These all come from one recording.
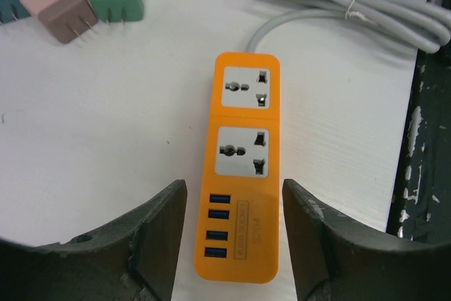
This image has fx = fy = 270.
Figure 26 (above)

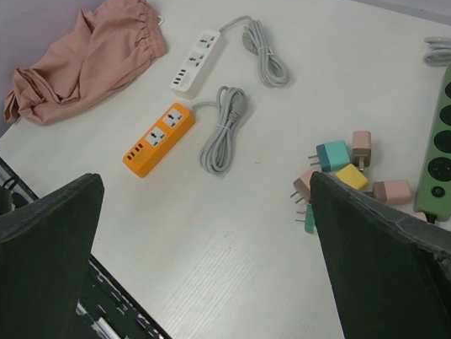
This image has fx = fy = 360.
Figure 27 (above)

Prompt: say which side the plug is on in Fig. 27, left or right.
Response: right

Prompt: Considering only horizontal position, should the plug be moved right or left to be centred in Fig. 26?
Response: right

